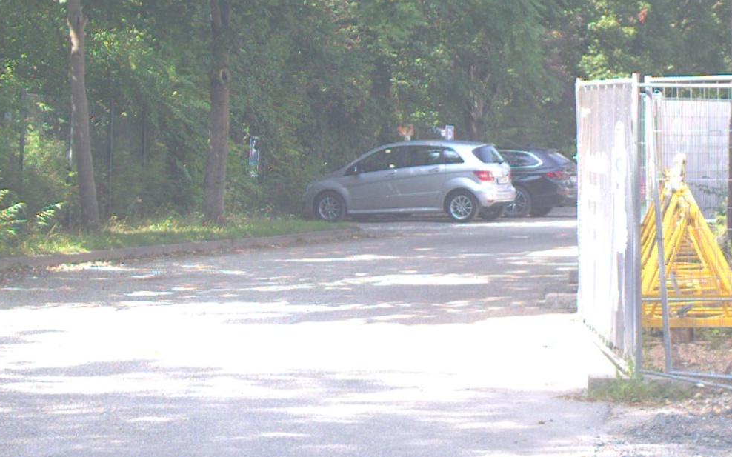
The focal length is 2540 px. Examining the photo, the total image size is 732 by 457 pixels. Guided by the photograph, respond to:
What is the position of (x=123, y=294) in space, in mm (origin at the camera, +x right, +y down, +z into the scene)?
(-2349, 632, 24500)

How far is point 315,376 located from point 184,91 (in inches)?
1037

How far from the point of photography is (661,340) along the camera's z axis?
19.1 m

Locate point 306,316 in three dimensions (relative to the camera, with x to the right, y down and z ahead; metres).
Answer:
(-0.52, 0.77, 22.35)

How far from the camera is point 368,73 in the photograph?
174 ft

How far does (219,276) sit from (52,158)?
8.38 m

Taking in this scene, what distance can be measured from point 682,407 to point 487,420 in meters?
1.34

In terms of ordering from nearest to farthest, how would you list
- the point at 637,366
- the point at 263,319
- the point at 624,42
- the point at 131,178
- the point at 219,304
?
1. the point at 637,366
2. the point at 263,319
3. the point at 219,304
4. the point at 131,178
5. the point at 624,42

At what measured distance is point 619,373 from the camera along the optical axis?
58.0ft

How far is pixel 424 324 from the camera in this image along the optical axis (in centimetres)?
2154

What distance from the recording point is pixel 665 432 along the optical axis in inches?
562

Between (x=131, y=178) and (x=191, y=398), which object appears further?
(x=131, y=178)

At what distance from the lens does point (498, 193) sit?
49184 millimetres

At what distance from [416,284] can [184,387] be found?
9.80m

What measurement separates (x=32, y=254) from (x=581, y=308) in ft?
26.7

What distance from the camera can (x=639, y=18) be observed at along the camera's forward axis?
228 feet

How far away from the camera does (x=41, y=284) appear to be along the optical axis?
25604 millimetres

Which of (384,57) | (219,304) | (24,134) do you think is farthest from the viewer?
(384,57)

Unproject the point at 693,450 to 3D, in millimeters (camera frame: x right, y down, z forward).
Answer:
(1718, 1159, 13472)

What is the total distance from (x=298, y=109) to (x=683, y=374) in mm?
36287

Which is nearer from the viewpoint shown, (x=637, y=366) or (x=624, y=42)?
(x=637, y=366)

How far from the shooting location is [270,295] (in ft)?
80.8
